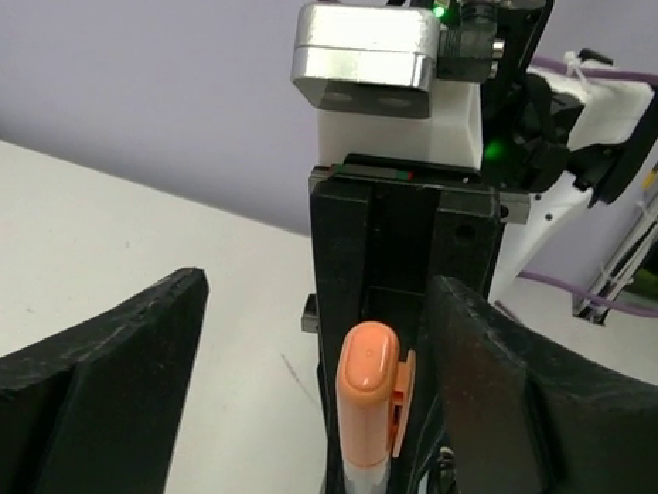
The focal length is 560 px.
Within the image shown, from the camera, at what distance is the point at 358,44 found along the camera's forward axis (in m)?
0.156

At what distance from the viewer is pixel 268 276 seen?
743mm

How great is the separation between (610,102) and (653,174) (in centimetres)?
32.3

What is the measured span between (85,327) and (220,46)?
0.684 meters

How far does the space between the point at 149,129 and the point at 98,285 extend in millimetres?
269

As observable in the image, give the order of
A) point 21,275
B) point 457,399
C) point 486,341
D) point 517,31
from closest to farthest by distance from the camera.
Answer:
1. point 486,341
2. point 457,399
3. point 517,31
4. point 21,275

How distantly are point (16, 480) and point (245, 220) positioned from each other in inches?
29.89

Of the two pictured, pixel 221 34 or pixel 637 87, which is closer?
pixel 637 87

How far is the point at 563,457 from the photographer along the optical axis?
64 mm

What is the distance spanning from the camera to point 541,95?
0.952ft

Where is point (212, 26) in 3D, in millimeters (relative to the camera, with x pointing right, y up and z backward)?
(-150, 285, -706)

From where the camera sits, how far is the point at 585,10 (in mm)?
572

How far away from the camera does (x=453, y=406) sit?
0.409 feet

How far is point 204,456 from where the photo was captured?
0.545 metres

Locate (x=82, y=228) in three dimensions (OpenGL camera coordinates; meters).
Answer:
(-0.330, 0.025, -0.745)

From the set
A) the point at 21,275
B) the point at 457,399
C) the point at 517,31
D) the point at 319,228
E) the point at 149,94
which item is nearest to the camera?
the point at 457,399

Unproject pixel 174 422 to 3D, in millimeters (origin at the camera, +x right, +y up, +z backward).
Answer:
(-36, -41, -132)

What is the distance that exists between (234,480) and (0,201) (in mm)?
508

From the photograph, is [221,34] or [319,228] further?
[221,34]

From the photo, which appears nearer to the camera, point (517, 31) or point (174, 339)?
point (174, 339)

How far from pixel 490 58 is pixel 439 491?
512 mm

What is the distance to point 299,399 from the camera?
2.007ft

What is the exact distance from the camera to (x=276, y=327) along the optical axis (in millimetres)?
682
